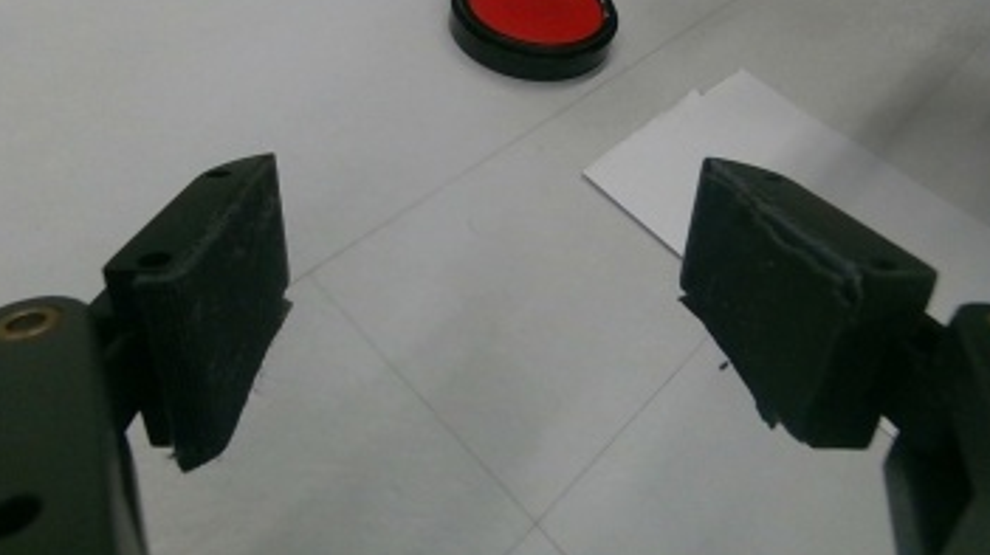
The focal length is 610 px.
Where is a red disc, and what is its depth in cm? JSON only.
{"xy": [534, 7], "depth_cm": 24.9}
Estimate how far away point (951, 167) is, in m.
0.235
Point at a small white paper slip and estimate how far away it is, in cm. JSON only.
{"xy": [737, 122], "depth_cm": 23.8}
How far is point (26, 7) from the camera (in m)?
0.238
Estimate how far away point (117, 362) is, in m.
0.071
